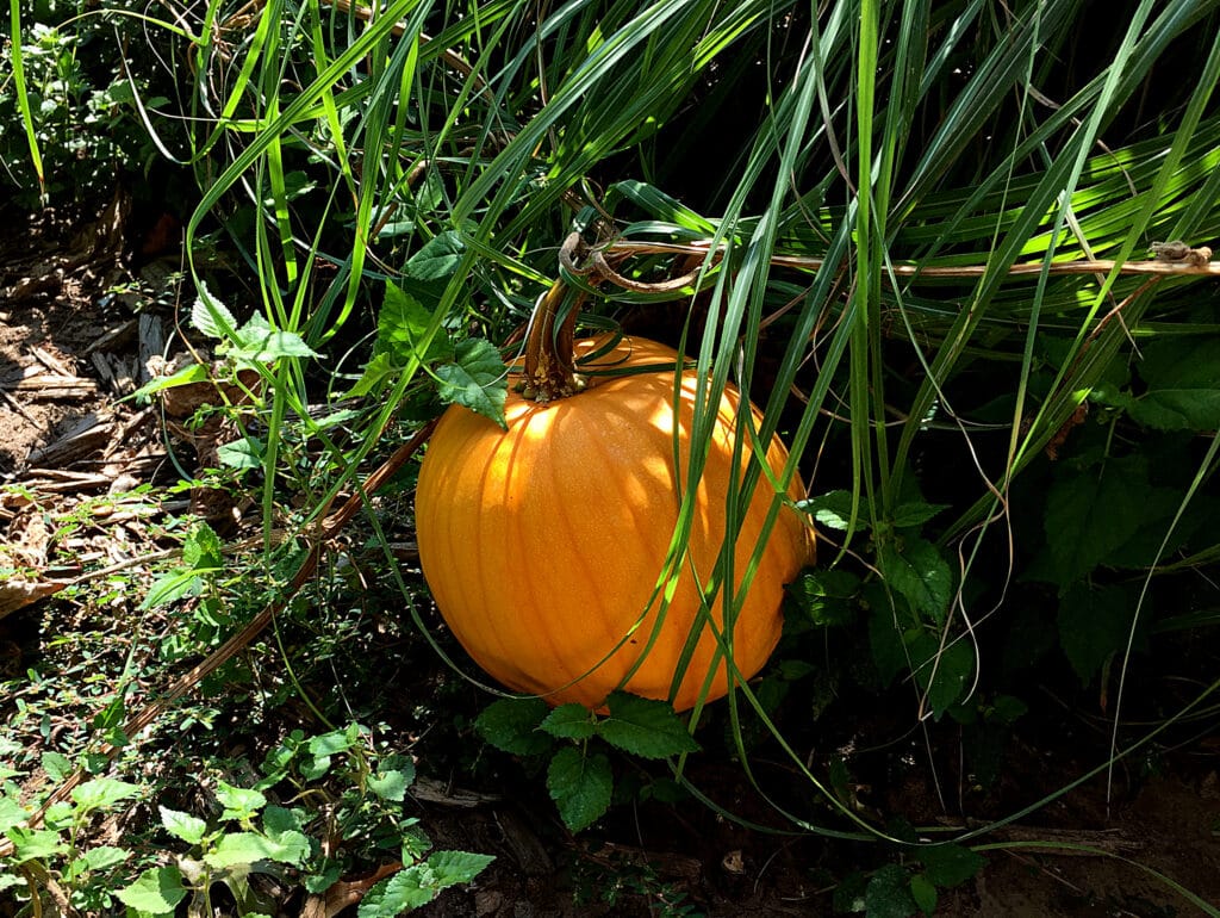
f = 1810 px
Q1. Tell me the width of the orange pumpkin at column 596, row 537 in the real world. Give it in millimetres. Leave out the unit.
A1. 235

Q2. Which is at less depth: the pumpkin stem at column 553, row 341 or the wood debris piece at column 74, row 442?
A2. pumpkin stem

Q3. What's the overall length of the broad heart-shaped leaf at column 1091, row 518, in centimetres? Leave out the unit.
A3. 9.4

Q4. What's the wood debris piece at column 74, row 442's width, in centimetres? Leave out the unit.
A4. 2.7

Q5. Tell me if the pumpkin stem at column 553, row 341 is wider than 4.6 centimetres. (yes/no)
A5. no

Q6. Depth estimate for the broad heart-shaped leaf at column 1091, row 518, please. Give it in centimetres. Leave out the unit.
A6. 108.3

